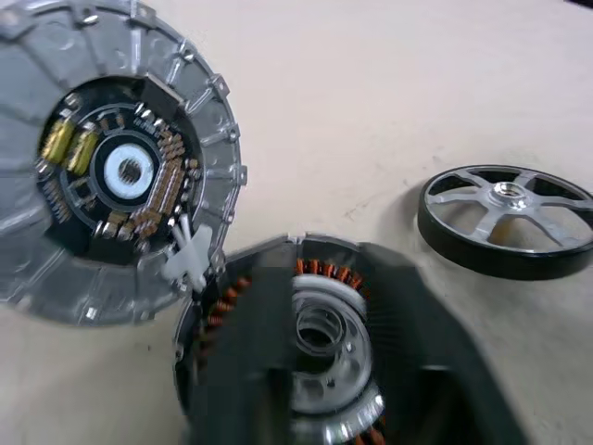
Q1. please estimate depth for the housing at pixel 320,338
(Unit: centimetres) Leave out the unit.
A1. 13.1

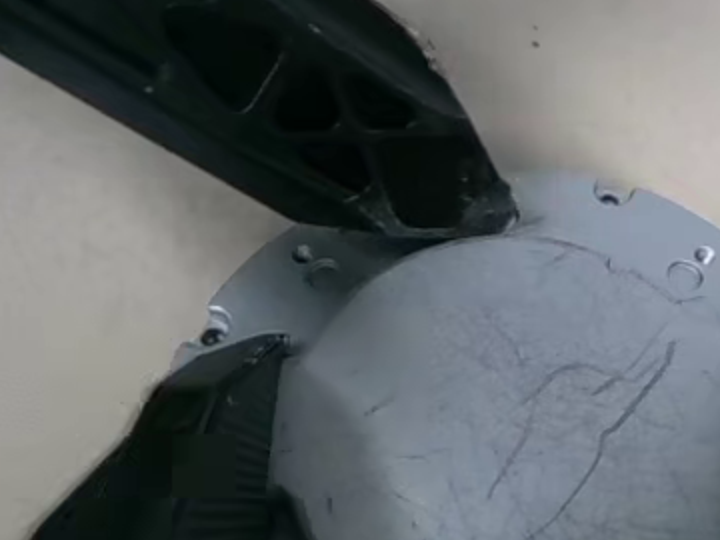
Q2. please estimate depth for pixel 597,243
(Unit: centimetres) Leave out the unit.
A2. 10.8

